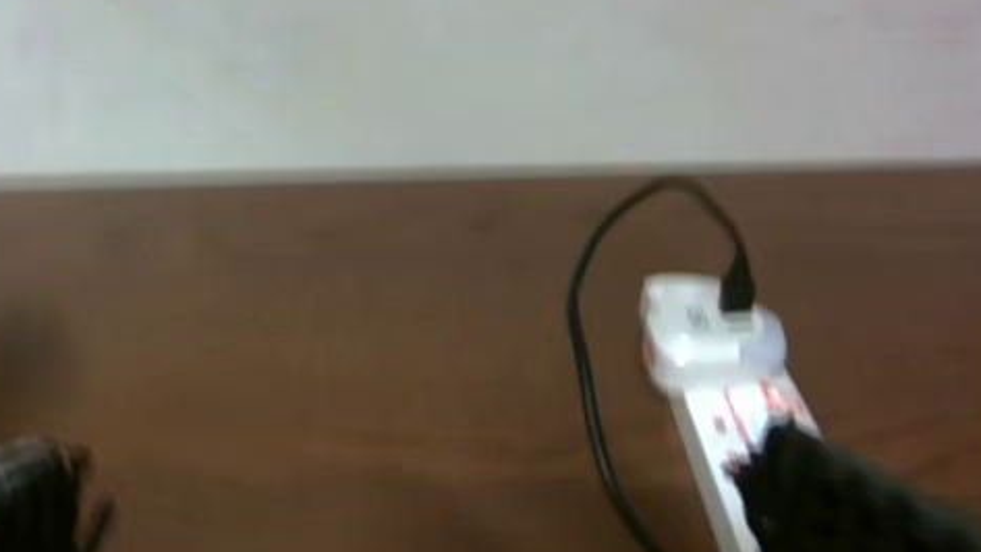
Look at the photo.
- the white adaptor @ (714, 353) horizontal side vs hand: right
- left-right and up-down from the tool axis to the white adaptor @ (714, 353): right: 16.6cm and down: 12.6cm
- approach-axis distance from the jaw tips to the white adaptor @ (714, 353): 22.8cm
